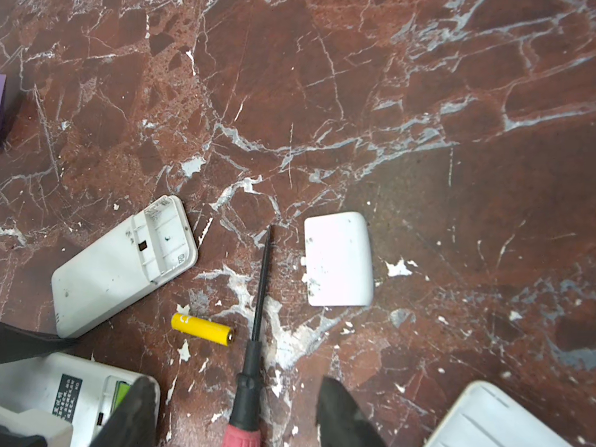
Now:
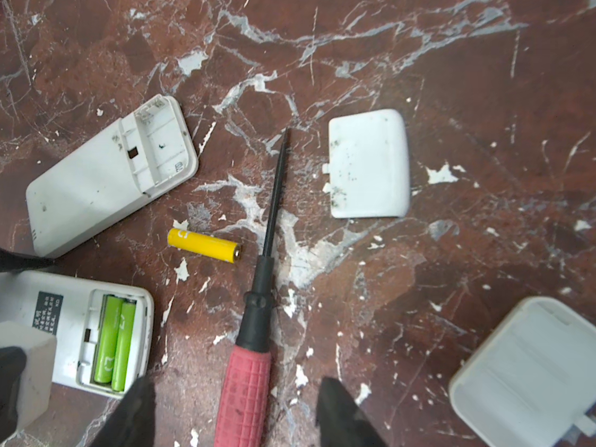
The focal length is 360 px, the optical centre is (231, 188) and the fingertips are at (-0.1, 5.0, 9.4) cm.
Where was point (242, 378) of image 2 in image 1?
out of view
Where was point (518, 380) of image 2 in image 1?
out of view
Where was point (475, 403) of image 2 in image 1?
out of view
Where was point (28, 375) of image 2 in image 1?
out of view
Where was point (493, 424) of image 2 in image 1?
out of view
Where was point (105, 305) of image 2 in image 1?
[117, 391]
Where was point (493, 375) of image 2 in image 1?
out of view
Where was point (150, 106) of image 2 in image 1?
[158, 205]
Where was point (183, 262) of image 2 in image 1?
[185, 343]
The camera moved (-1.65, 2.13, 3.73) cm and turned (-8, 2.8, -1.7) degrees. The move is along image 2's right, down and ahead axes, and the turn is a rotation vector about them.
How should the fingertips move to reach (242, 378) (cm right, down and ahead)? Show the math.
Same point in image 1: out of view, so can't triangulate
Estimated depth ≈ 16.7 cm
Right of the camera ≈ 0.5 cm
Down from the camera ≈ 8.2 cm
From the fingertips = (right, down, depth) - fingertips = (0.5, 8.2, 16.7) - (-0.1, 5.0, 9.4) = (0.6, 3.2, 7.3) cm
If I closed now, would that point be between the fingertips? no
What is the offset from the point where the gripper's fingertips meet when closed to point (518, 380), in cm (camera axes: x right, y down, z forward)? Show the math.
Same point in image 1: out of view, so can't triangulate
Estimated depth ≈ 13.5 cm
Right of the camera ≈ 10.8 cm
Down from the camera ≈ 6.8 cm
From the fingertips = (right, down, depth) - fingertips = (10.8, 6.8, 13.5) - (-0.1, 5.0, 9.4) = (10.9, 1.8, 4.1) cm
If I closed now, would that point be between the fingertips? no
